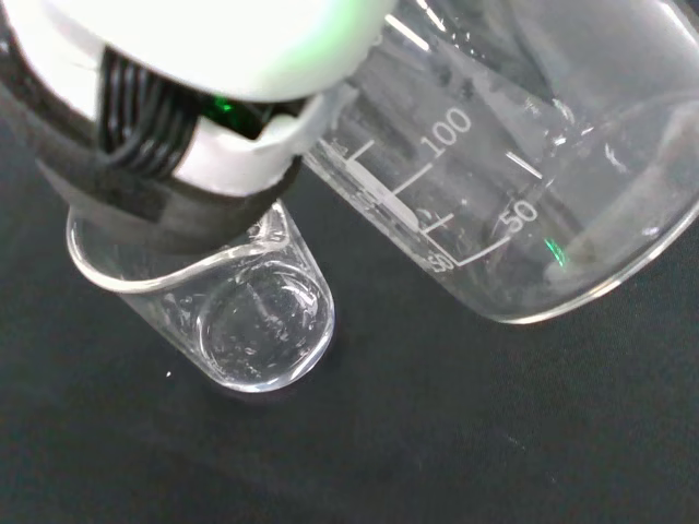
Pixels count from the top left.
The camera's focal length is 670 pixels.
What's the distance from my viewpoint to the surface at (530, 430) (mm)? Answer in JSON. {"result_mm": 247}
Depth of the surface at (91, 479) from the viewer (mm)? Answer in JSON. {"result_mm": 276}
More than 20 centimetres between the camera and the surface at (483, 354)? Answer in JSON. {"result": true}
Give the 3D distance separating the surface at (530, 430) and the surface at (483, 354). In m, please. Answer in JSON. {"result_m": 0.035}
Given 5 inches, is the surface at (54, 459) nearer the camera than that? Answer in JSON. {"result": false}
